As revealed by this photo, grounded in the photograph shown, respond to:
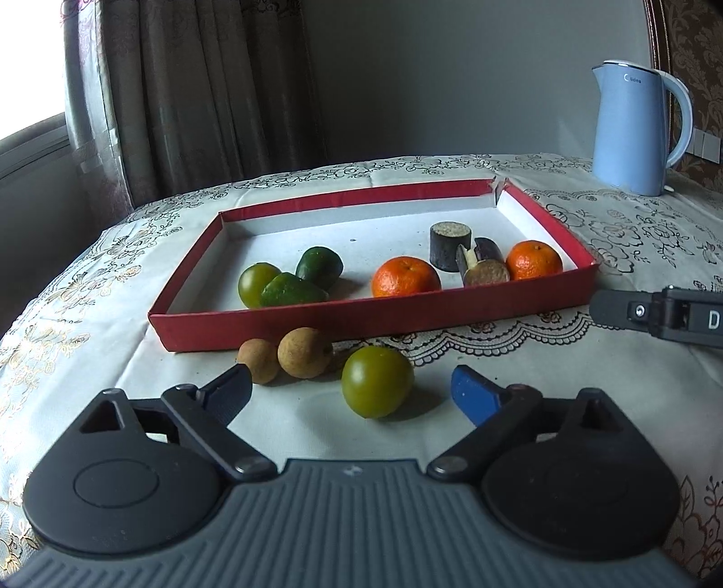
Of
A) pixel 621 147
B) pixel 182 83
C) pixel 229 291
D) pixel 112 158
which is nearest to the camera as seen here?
pixel 229 291

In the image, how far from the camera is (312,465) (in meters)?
0.06

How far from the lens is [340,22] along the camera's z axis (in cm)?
95.7

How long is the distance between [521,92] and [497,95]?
8.3cm

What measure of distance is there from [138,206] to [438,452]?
2.444 ft

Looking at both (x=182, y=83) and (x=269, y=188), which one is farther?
(x=182, y=83)

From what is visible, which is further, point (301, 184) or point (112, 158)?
point (112, 158)

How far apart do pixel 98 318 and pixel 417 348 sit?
29.2cm

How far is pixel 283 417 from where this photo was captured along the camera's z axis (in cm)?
16.2

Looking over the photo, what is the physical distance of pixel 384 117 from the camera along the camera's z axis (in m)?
1.11

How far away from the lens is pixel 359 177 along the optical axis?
0.50 m

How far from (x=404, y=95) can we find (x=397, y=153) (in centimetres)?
22.3

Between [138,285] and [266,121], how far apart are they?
91.0 centimetres

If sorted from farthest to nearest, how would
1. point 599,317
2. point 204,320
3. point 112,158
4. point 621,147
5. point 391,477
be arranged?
point 112,158 > point 621,147 > point 204,320 > point 599,317 > point 391,477

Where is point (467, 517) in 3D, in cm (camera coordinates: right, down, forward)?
(1.9, 3.9, 4.5)

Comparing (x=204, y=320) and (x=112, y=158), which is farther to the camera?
(x=112, y=158)

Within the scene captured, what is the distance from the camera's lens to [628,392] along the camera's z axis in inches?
5.34

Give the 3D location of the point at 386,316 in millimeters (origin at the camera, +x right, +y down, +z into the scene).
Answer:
(19, 17, 191)

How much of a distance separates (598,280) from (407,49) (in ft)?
3.56

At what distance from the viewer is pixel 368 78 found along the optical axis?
1051mm

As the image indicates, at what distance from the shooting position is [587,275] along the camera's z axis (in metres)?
0.19

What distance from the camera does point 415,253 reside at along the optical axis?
285 mm

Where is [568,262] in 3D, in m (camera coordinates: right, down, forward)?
(0.169, -0.019, 0.224)
